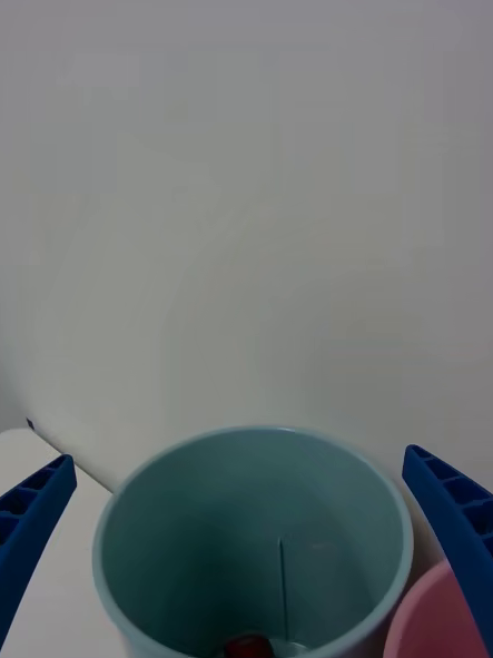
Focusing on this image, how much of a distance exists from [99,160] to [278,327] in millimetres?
221

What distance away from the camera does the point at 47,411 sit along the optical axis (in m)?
0.668

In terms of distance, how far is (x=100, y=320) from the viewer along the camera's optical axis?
18.13 inches

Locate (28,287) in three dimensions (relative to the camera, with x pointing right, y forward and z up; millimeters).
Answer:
(-287, 568, 54)

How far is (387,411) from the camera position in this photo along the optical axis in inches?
10.21

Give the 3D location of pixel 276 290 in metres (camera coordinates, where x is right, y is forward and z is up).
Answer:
(0.020, 0.288, 0.025)

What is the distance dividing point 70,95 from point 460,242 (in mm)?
343

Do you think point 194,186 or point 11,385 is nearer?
point 194,186

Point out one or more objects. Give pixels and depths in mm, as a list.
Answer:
- light blue bin [141,605]: 264 mm
- red can [245,649]: 348 mm

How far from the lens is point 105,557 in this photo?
0.219m

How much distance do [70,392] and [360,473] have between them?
439mm

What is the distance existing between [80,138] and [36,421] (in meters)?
0.512

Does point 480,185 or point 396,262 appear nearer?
point 480,185

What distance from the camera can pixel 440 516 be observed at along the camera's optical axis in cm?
11.2

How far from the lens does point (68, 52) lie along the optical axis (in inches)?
14.16

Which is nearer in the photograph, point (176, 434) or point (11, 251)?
point (176, 434)

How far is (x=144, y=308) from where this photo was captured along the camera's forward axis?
15.73 inches

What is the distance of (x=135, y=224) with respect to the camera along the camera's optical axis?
1.210 ft
